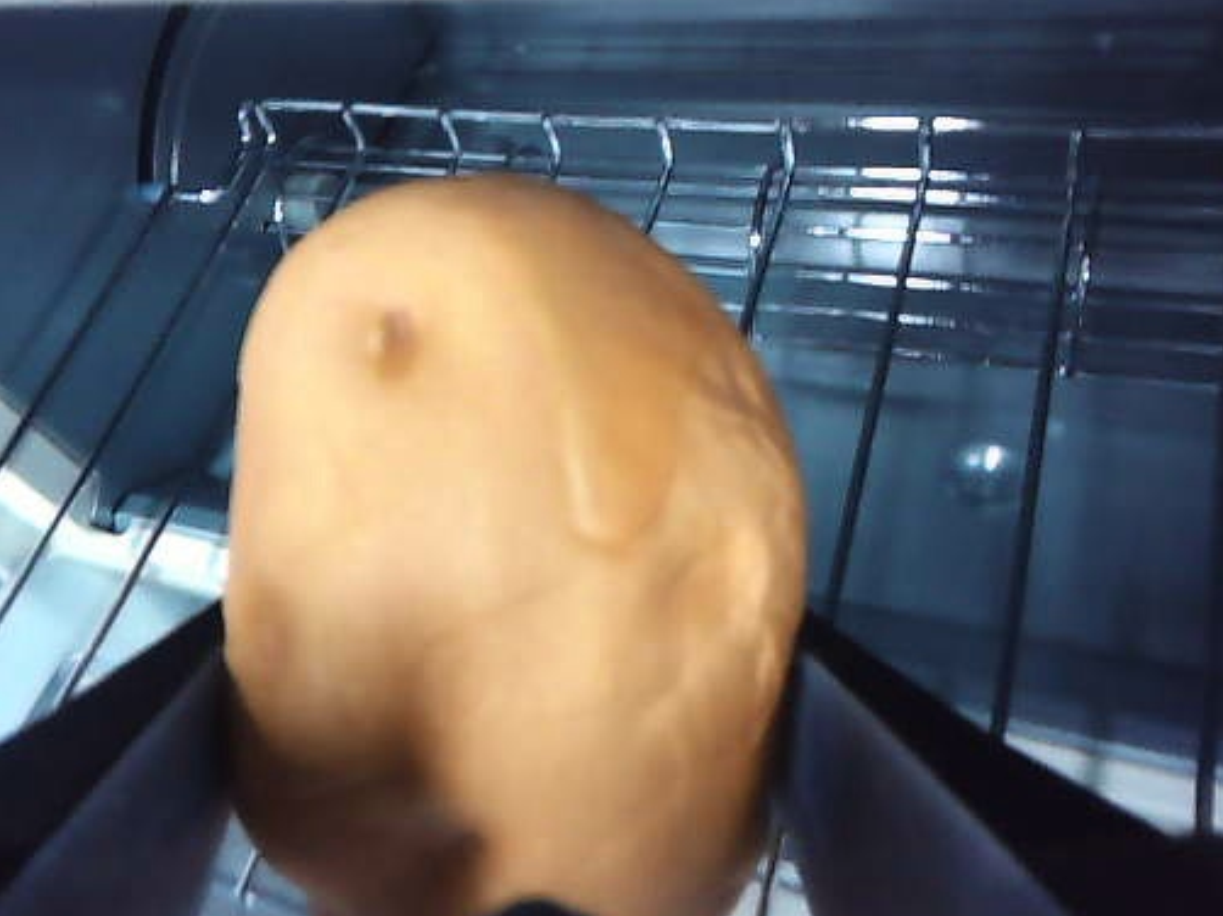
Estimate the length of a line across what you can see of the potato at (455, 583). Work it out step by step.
Real size ≈ 5.4 cm
Opposite edges: (227, 583), (805, 583)
Size in the image = 805 - 227 = 578 px
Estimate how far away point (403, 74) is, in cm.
31.2
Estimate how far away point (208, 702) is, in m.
0.11
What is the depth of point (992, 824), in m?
0.08
